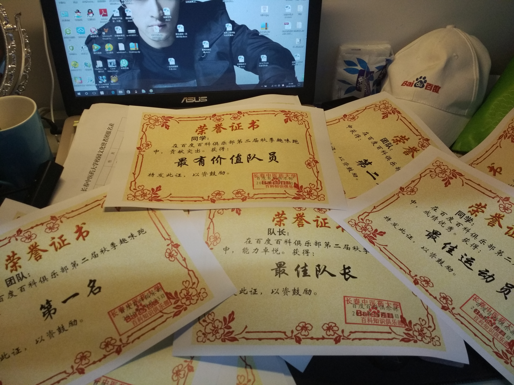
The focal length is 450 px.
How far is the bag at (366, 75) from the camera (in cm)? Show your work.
Opposite edges: (337, 60), (392, 60)
Actual size ≈ 9.2 cm
Size in pixels = 392 - 337 = 55 px
Distance = focal length · actual size / size in pixels = 450 · 9.2 / 55 = 75.3 cm
